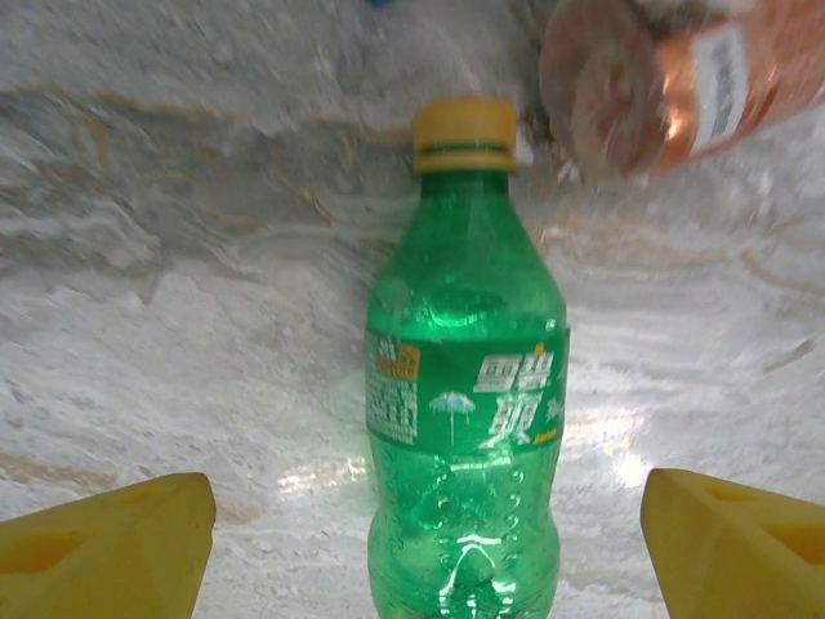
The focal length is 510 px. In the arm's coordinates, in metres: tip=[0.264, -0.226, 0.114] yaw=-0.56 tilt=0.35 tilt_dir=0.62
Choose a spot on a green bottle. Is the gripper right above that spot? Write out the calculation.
Green bottle: pixel (464, 388)
Where the gripper would land: (404, 422)
Offset right in the picture ≈ 0.015 m
Offset up in the picture ≈ 0.010 m
Picture right, in the arm's axes = (cos(yaw), sin(yaw)) = (cos(-0.56), sin(-0.56)) = (0.847, -0.531)
Picture up, in the arm's axes = (-sin(yaw), cos(yaw)) = (0.531, 0.847)
Move = offset right × picture right + offset up × picture up = 0.015 × (0.847, -0.531) + 0.010 × (0.531, 0.847) = (0.018, 0.001) m
Target = tip + move = (0.264, -0.226) + (0.018, 0.001) = (0.282, -0.225) m
Length of the move = √(0.018² + 0.001²) = 0.018 m
Lined up (within 0.02 m)? 0.018 < 0.02, so yes
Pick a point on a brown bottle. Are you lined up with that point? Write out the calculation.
Brown bottle: pixel (658, 90)
Where the gripper would land: (404, 422)
Offset right in the picture ≈ 0.060 m
Offset up in the picture ≈ 0.083 m
Picture right, in the arm's axes = (cos(yaw), sin(yaw)) = (cos(-0.56), sin(-0.56)) = (0.847, -0.531)
Picture up, in the arm's axes = (-sin(yaw), cos(yaw)) = (0.531, 0.847)
Move = offset right × picture right + offset up × picture up = 0.060 × (0.847, -0.531) + 0.083 × (0.531, 0.847) = (0.095, 0.038) m
Target = tip + move = (0.264, -0.226) + (0.095, 0.038) = (0.359, -0.188) m
Length of the move = √(0.095² + 0.038²) = 0.102 m
Lined up (within 0.02 m)? 0.102 ≥ 0.02, so no
